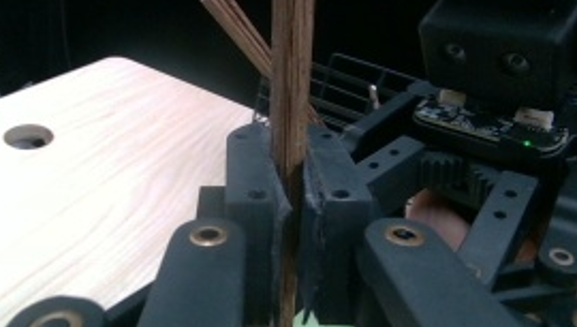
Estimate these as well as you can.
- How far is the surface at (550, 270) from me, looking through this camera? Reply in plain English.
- The surface at (550, 270) has a depth from the camera of 130 millimeters.
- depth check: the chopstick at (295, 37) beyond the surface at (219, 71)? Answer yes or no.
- no
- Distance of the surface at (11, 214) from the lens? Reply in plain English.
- In camera coordinates, the surface at (11, 214) has a depth of 379 millimeters.
